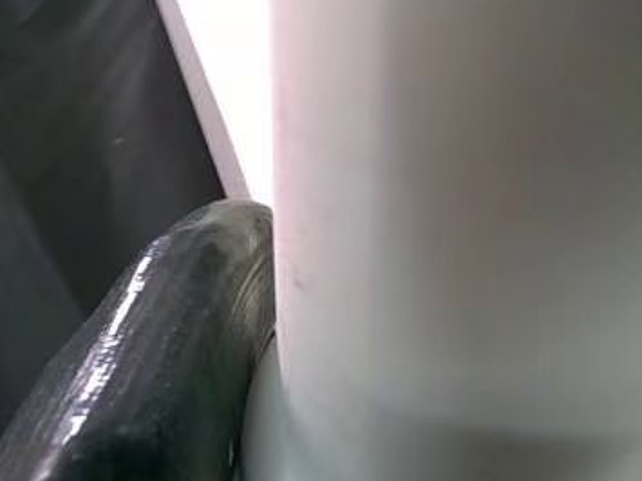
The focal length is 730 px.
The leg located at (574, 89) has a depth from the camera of 1.9 in.
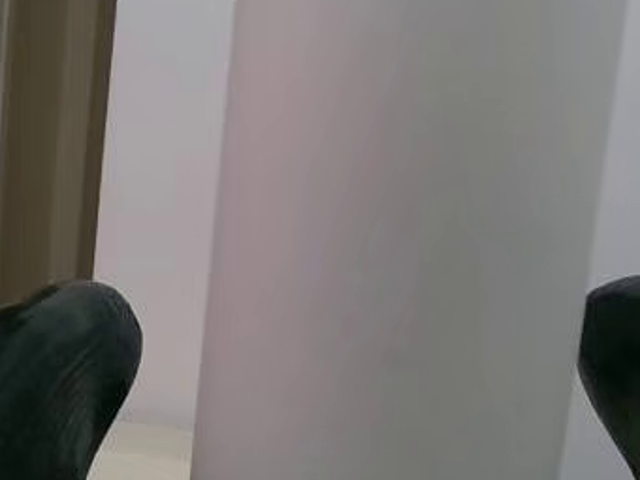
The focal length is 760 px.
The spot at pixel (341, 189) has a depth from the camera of 2.8 in.
